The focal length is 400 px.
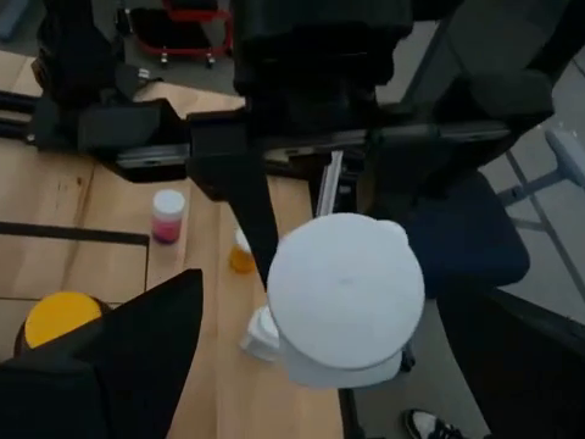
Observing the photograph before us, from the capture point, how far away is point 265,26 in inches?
4.07

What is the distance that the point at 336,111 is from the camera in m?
0.15

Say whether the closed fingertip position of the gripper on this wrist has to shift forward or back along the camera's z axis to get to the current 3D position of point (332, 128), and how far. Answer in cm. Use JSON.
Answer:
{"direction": "forward", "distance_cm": 5.4}

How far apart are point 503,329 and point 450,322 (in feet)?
0.07

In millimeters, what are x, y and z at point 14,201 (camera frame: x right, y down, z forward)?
(-356, -23, 499)

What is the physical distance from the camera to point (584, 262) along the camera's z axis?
2.10 m

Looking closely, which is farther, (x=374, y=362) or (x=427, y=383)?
(x=427, y=383)

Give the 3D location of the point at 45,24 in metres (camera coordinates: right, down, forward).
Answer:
(-0.280, -0.220, 0.444)

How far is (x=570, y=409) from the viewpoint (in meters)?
0.06

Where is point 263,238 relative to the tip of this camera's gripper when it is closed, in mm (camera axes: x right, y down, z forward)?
(-21, -13, 48)

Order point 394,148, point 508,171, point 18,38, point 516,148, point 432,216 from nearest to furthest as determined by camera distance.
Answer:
point 394,148 → point 432,216 → point 18,38 → point 508,171 → point 516,148

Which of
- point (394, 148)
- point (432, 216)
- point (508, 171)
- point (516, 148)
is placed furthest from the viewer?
point (516, 148)

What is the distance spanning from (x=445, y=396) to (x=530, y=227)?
1.22m

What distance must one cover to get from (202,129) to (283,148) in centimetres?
3.5

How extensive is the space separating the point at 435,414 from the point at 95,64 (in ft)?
4.63

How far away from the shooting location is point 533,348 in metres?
0.07

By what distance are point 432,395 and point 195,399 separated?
1.19 meters

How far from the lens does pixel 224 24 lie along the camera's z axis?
217.9cm

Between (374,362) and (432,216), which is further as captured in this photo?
(432,216)

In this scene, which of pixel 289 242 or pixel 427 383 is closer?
pixel 289 242

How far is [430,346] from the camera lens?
1.49 m

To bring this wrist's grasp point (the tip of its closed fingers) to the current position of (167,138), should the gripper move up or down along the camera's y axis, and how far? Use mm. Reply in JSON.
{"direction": "up", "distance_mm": 53}

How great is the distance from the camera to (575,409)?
63 millimetres

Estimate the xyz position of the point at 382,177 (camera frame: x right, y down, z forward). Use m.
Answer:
(0.036, -0.017, 0.159)

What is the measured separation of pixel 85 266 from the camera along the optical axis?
47.7cm

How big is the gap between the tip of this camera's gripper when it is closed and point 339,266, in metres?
0.01

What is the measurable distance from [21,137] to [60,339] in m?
0.61
